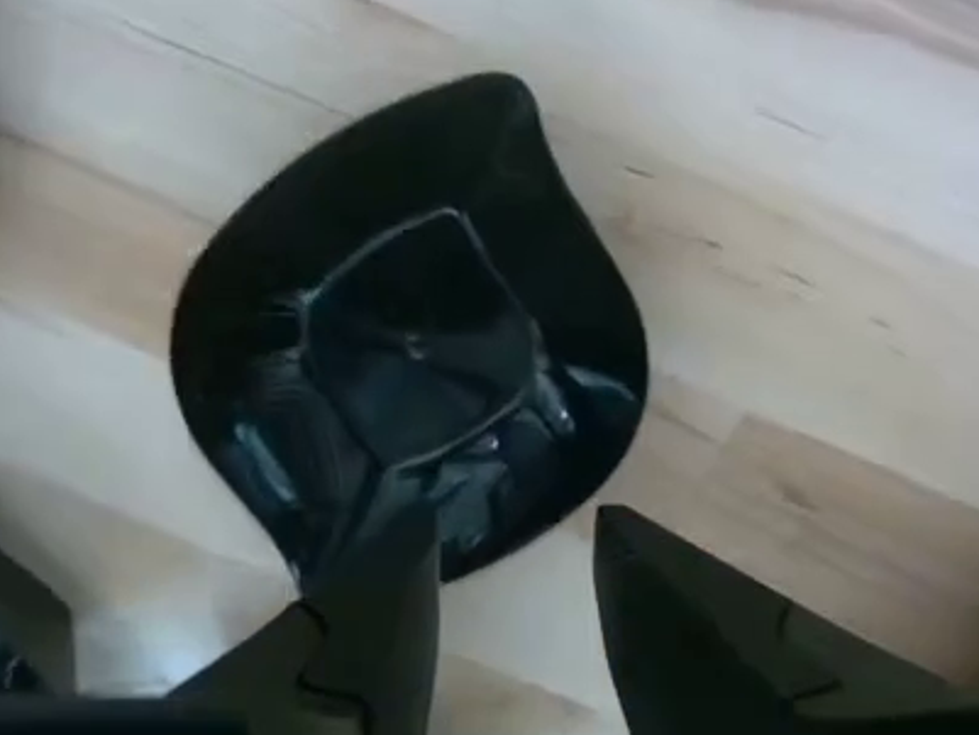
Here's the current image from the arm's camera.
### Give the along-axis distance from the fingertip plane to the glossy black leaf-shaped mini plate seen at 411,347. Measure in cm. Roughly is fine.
about 5 cm

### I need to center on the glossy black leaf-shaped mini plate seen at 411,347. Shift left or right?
left

